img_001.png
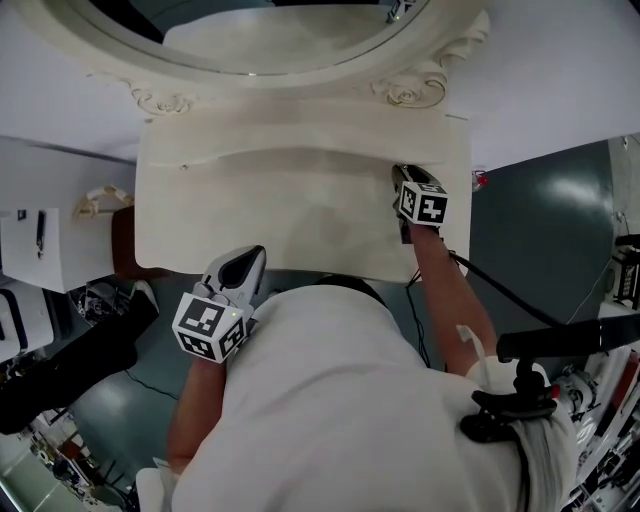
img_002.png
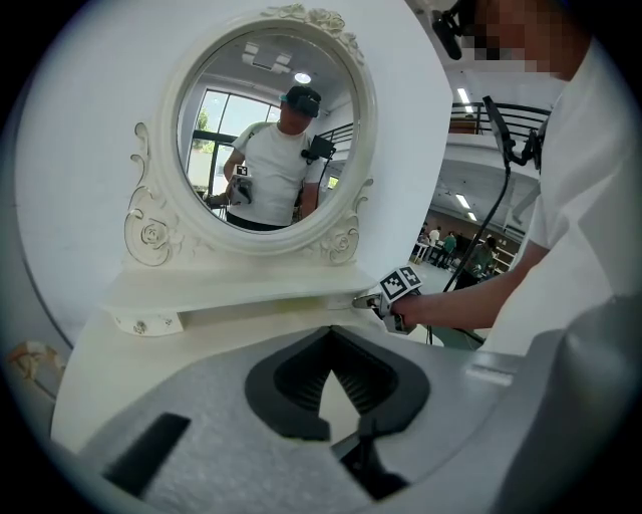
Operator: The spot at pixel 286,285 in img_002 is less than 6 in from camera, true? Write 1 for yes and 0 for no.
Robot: 0
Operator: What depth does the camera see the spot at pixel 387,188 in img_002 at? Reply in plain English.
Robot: Somewhere near 21.0 in.
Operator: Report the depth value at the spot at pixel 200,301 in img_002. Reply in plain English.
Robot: The depth is 9.5 in.
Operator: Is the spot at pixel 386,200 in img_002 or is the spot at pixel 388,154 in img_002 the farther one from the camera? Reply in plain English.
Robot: The spot at pixel 386,200 in img_002 is more distant.
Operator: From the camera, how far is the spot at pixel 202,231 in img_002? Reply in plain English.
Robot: About 11.0 in.
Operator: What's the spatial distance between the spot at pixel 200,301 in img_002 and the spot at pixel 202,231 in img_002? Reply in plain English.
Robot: ~5.9 in
